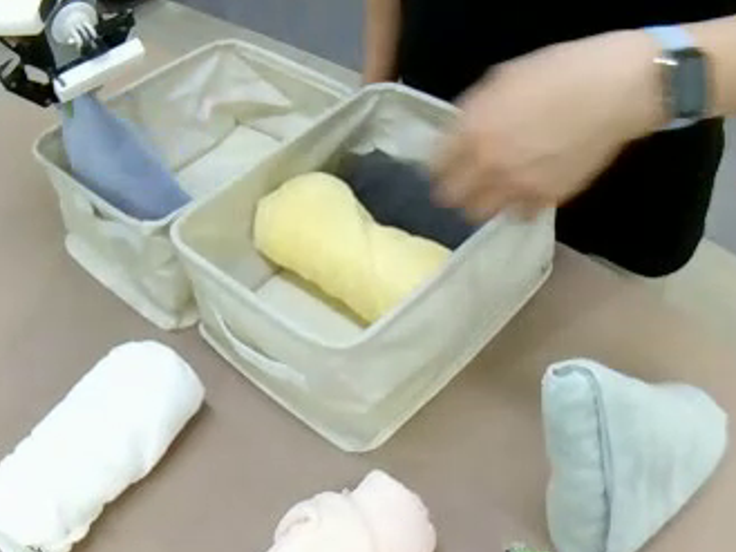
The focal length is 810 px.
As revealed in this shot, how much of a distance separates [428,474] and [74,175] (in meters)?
0.448

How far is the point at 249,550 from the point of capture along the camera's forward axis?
0.601 metres

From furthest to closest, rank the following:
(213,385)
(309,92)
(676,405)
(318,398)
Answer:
(309,92)
(213,385)
(318,398)
(676,405)

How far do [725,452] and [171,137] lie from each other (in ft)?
2.184

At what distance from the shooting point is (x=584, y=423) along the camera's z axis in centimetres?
46.7

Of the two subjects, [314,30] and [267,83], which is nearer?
[267,83]

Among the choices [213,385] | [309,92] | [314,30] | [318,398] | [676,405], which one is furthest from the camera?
[314,30]

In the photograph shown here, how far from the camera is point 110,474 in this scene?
603 millimetres

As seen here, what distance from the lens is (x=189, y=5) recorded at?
312.2cm

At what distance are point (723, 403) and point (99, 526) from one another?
543mm

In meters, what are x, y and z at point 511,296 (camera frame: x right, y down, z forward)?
(0.127, 0.017, 0.715)

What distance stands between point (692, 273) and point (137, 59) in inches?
67.04

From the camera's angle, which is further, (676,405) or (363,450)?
(363,450)

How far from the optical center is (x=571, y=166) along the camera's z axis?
1.681 feet

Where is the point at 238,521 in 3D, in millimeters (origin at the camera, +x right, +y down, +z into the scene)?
(-101, 195, 619)

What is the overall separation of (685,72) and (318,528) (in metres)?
0.381

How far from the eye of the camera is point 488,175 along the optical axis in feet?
1.714

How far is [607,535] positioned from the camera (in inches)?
20.68

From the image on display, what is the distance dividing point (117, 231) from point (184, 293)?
86 mm

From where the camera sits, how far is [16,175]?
0.965m

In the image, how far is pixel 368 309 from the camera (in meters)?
0.689

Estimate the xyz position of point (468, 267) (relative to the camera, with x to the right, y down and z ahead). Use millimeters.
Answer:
(78, -7, 623)

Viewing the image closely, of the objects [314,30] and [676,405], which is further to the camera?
[314,30]
